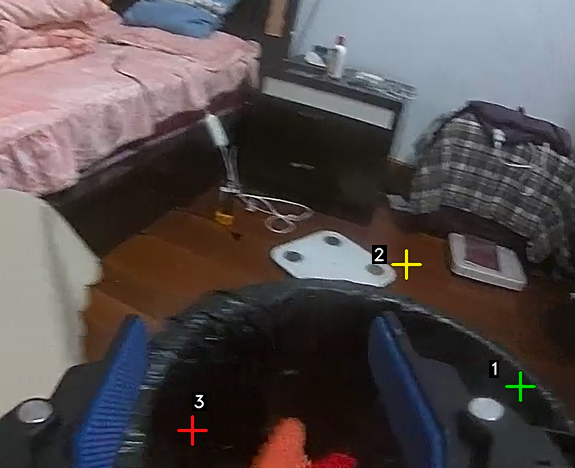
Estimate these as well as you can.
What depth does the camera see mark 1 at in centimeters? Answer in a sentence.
Along the camera's viewing axis, mark 1 is 32.7 cm out.
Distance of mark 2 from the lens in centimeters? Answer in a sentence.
Mark 2 appears at a camera distance of 141.5 cm.
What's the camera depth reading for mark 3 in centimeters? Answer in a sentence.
Mark 3 sits 28.4 cm from the camera.
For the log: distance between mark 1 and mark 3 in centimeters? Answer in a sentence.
The actual distance between mark 1 and mark 3 is close to 26.1 cm.
